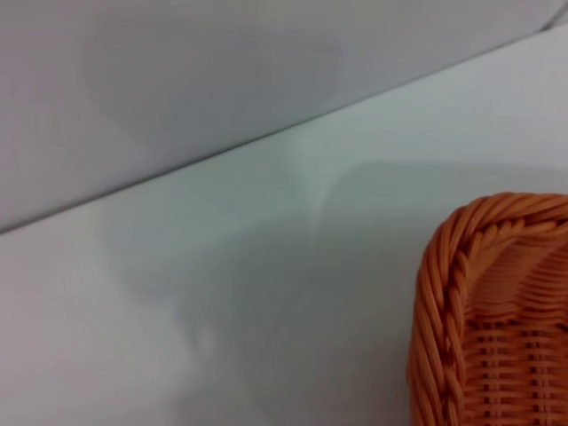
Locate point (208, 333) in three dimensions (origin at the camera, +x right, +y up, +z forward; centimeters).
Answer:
(-3.7, -6.3, 28.7)

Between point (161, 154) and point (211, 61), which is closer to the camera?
point (211, 61)

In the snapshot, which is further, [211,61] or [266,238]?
[266,238]

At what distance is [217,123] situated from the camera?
26.8 centimetres

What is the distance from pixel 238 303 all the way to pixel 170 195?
72 millimetres

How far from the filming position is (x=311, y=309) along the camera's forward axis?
0.284m

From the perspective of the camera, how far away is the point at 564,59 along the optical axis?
0.309m

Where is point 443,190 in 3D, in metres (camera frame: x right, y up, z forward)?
(0.089, 0.014, 0.293)

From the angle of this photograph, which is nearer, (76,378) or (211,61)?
(211,61)

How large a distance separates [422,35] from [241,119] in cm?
9.6

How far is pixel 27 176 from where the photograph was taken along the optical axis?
248 millimetres

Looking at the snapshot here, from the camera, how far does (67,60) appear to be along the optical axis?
176 mm

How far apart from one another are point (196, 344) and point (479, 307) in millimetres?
144

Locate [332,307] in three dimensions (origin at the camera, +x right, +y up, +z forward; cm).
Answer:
(2.8, -4.8, 28.3)

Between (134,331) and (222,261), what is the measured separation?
60 millimetres

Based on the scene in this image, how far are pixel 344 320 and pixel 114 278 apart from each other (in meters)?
0.128

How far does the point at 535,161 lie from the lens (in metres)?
0.295

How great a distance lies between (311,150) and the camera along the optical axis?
0.990ft

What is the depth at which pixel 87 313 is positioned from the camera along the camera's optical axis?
0.293 metres

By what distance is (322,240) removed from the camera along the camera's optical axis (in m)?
0.292

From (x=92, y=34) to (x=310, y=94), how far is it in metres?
0.131
